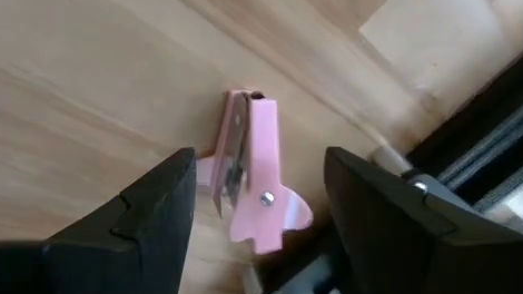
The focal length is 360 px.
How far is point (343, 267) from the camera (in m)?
0.182
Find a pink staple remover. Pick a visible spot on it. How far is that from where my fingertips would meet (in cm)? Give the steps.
Where the fingertips would meet: at (267, 160), depth ≈ 10.9 cm
Pink staple remover: at (238, 172), depth ≈ 13.4 cm
Ahead = object depth − fingertip depth = 13.4 − 10.9 = 2.5 cm
Right of the fingertips ≈ -0.8 cm
Down from the fingertips ≈ 0.8 cm
Distance = √(ahead² + right² + down²) = √(2.5² + (-0.8)² + 0.8²) = 2.7 cm
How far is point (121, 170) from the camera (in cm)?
15.1
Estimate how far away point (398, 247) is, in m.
0.068
